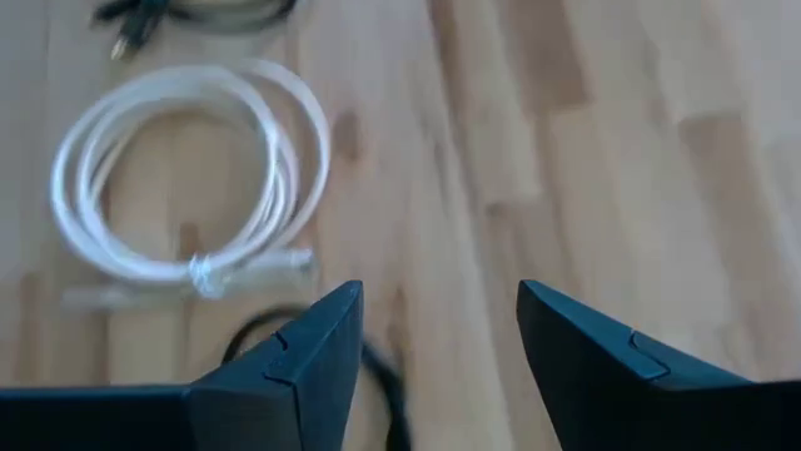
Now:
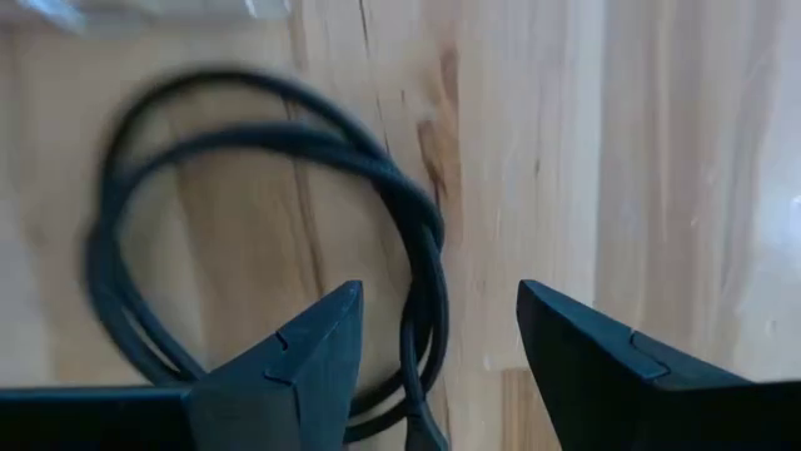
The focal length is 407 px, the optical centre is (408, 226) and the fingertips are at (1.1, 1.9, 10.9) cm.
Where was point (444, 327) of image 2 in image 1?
[407, 439]
